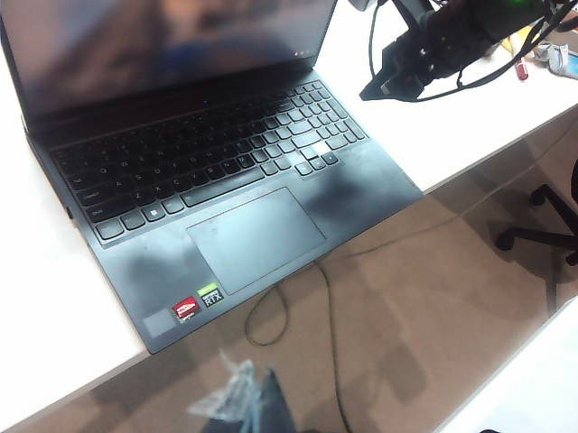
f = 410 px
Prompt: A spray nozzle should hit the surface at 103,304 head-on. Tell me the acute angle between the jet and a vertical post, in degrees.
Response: 0°

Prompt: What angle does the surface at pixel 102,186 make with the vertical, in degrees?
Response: 90°

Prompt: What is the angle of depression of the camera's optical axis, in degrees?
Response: 52°

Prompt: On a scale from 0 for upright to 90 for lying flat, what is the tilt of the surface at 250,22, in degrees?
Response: 3°

